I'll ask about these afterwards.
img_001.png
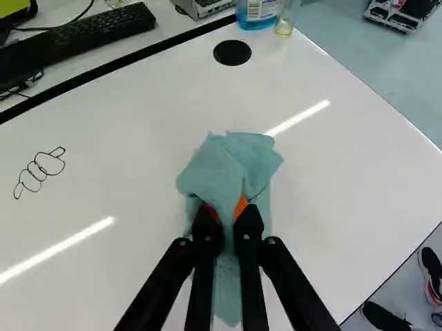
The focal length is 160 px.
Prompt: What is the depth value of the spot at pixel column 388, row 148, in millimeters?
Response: Somewhere near 298mm.

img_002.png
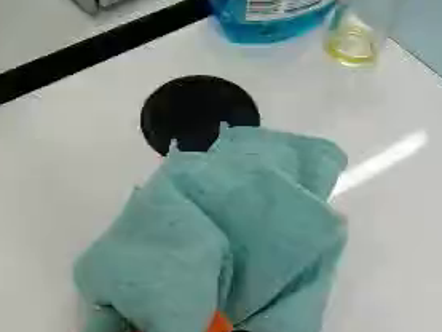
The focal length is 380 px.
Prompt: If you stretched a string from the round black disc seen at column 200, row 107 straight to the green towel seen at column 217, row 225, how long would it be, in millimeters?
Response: It's about 161mm.

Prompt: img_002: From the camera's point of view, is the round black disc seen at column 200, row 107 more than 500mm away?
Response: No.

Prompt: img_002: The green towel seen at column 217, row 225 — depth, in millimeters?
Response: About 168mm from the camera.

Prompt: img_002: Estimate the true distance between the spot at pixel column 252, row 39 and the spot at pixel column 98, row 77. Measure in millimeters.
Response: 134mm

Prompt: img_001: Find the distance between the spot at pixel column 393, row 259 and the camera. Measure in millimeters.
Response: 232mm or so.

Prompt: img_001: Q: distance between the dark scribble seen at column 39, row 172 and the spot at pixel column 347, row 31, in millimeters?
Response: Just about 2513mm.

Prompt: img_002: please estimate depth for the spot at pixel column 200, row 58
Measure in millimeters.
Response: Roughly 348mm.

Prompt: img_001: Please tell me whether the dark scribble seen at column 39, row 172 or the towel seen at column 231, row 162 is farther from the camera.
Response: The dark scribble lies farther out.

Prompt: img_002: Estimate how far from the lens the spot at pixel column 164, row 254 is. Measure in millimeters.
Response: About 147mm from the camera.

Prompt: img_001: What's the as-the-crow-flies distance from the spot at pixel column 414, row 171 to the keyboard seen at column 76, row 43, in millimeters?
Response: Around 744mm.

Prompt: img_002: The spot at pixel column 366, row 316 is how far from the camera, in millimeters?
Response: 221mm or so.

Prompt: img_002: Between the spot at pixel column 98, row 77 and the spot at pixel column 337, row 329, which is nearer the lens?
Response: The spot at pixel column 337, row 329, I think.

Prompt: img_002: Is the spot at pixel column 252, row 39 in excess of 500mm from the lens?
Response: No.

